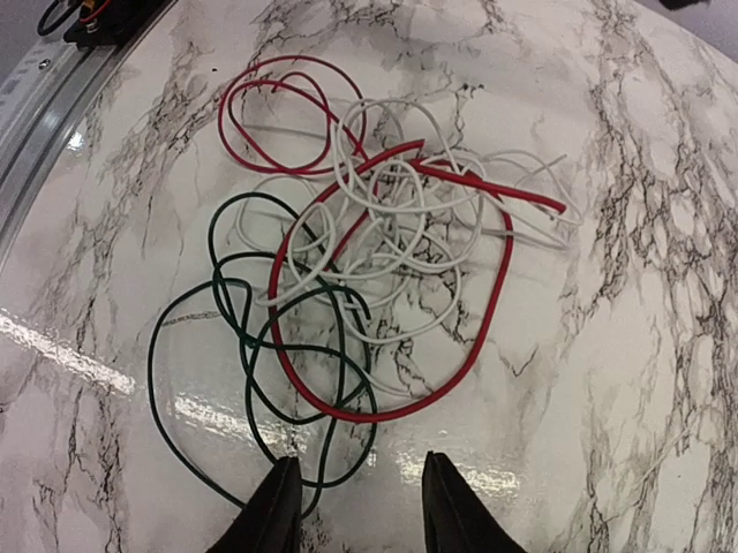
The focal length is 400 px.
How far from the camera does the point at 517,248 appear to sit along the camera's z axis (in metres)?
0.168

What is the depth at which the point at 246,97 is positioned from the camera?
19.2cm

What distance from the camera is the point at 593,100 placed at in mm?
210

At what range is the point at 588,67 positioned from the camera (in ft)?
0.732

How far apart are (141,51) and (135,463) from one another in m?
0.242

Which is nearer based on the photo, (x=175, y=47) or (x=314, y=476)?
(x=314, y=476)

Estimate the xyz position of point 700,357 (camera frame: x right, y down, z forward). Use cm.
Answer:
(18.1, 4.5, 15.4)

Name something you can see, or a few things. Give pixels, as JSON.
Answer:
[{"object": "cables", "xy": [381, 230]}]

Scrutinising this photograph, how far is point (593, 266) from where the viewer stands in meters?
0.168

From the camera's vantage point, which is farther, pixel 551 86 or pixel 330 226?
pixel 551 86

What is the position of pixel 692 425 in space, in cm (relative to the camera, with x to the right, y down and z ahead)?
(16.8, 7.7, 14.1)

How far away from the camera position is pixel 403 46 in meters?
0.212

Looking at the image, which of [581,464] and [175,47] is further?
[175,47]

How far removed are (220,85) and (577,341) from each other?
0.726 feet

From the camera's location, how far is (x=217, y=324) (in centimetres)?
15.0

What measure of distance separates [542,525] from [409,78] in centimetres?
22.7

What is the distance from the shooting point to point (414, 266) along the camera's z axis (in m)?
0.161

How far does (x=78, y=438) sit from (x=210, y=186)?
12.7cm
